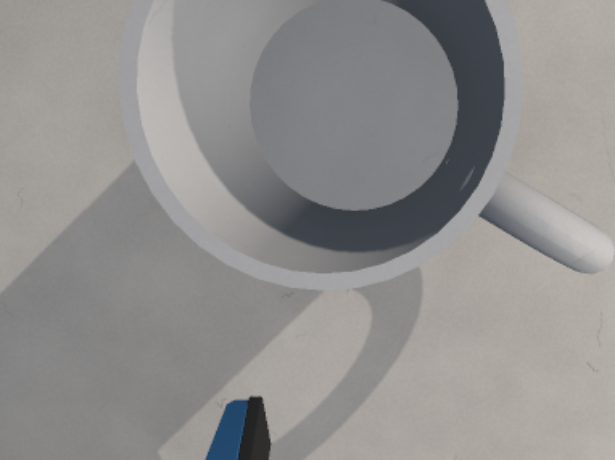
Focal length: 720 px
Question: Is the point at (540, 428) sitting left or right of the fingertips? Format: JSON
Answer: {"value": "right"}

Question: Is the mug located at (334, 121) left or right of the robot hand? Format: JSON
Answer: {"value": "left"}

Question: Figure out whether the point at (89, 256) lies left or right of the hand. Format: JSON
Answer: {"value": "left"}

Question: What distance separates the mug located at (334, 121) from the camera? Use centimetres. No need to be exact. Format: JSON
Answer: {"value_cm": 21}

Question: How far must you still advance to be level with the point at (89, 256)? Use centimetres. No need to be exact. Format: JSON
Answer: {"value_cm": 12}

